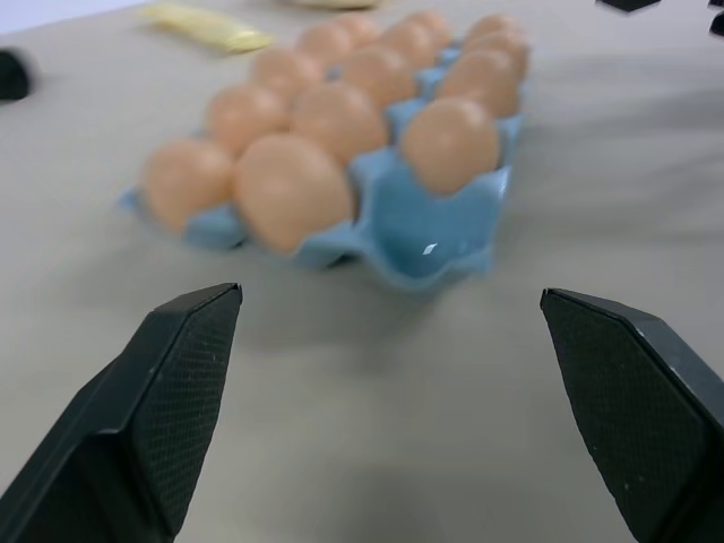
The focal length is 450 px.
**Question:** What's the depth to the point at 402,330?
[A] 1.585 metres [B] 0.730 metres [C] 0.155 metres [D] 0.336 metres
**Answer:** [C] 0.155 metres

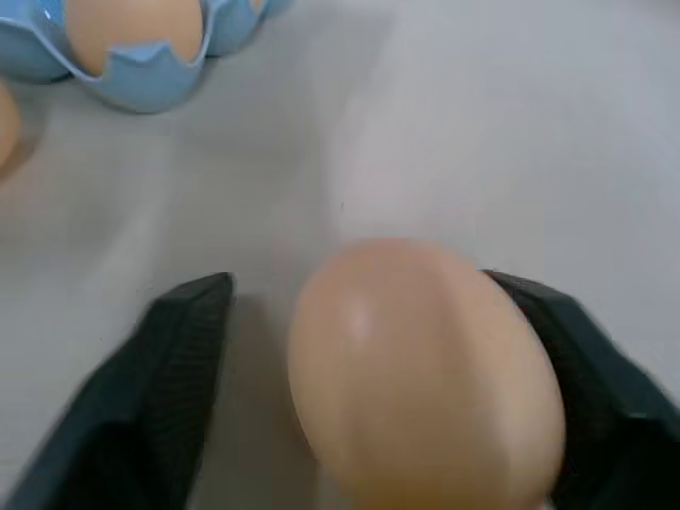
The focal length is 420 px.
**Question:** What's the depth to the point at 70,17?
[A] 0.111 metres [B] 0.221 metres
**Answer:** [A] 0.111 metres

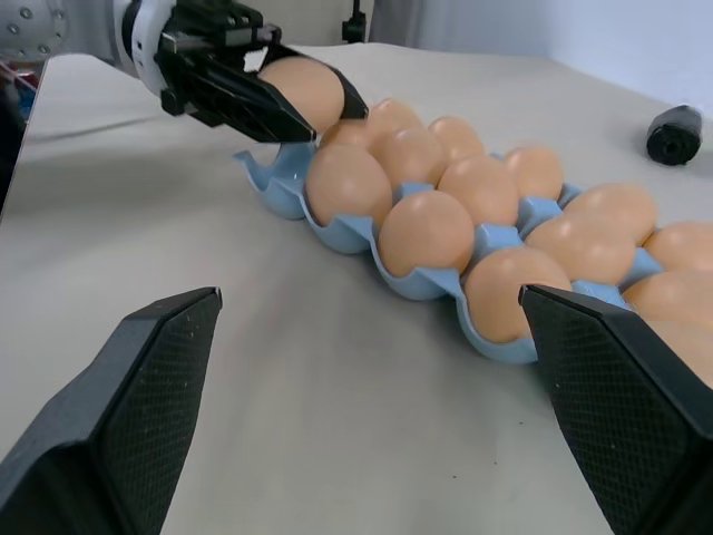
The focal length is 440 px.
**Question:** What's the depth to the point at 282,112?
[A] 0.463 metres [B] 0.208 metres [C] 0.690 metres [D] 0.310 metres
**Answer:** [B] 0.208 metres

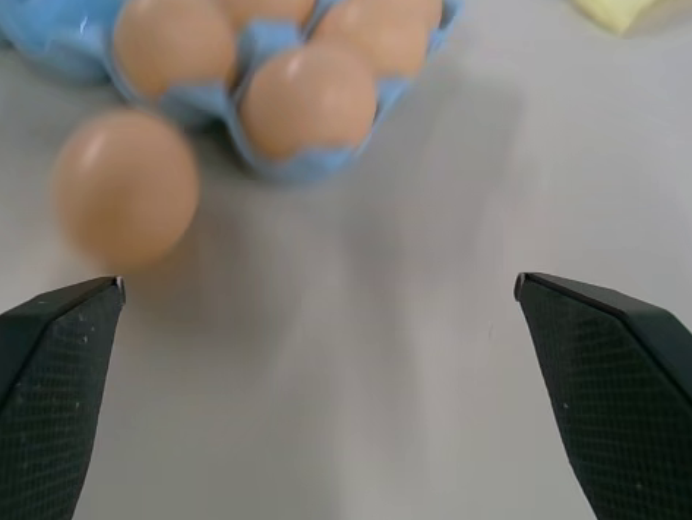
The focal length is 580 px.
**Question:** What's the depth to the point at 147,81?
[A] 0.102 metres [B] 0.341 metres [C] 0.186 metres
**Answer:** [C] 0.186 metres

